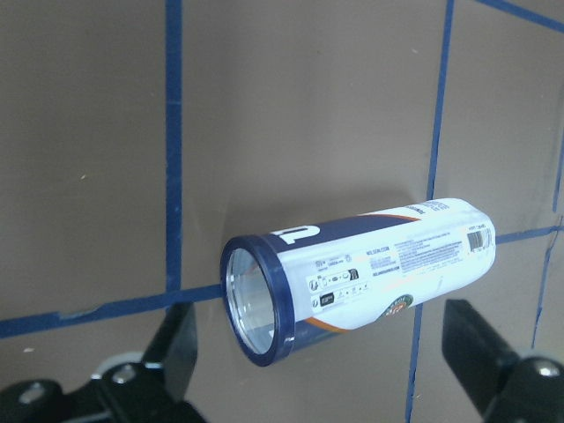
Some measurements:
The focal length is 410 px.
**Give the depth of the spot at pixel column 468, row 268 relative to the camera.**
~0.305 m.

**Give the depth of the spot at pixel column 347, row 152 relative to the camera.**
~0.321 m.

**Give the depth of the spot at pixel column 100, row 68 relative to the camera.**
~0.221 m.

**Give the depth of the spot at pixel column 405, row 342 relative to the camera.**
~0.399 m.

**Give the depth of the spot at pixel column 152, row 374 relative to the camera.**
~0.107 m.

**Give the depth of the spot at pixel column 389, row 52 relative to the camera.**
~0.328 m.

